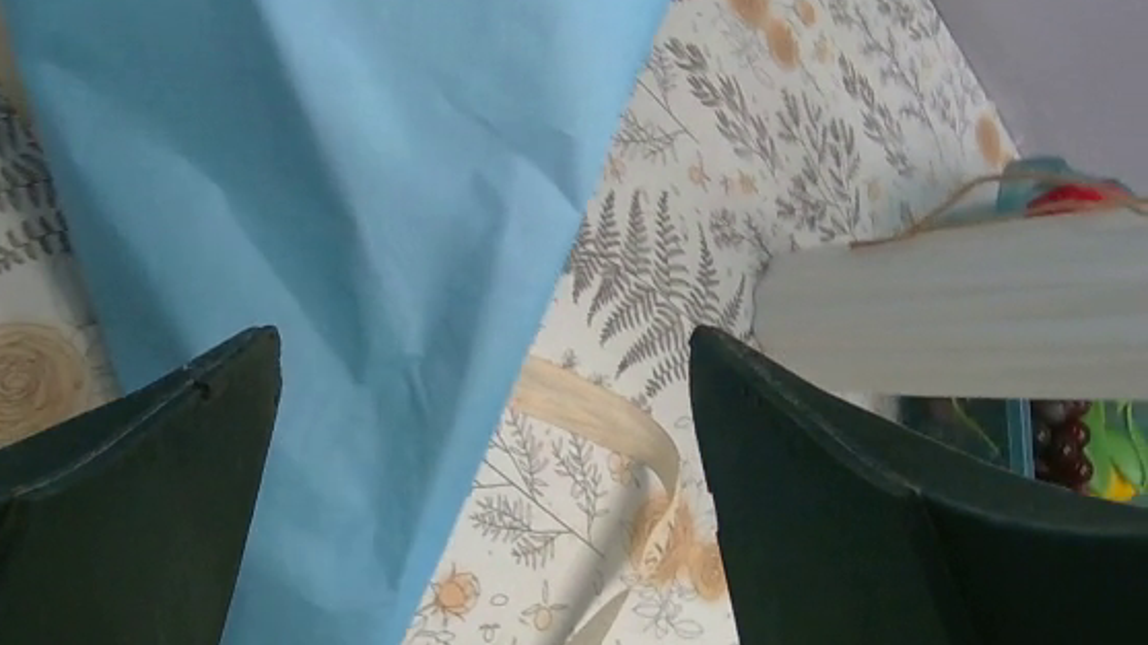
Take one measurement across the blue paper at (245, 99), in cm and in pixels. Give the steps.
Physical span ≈ 16.8 cm
Edge pixels: (5, 1), (573, 234)
Span in the image = √((573 − 5)² + (234 − 1)²) = 614 px
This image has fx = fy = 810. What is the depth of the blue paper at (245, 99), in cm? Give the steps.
Depth = focal length × physical span / span in the image = 810 × 16.8 / 614 = 22.2 cm
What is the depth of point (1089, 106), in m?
0.631
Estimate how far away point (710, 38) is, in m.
0.459
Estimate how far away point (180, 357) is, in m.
0.233
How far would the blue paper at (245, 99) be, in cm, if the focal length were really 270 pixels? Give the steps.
Depth = focal length × physical span / span in the image = 270 × 16.8 / 614 = 7.4 cm
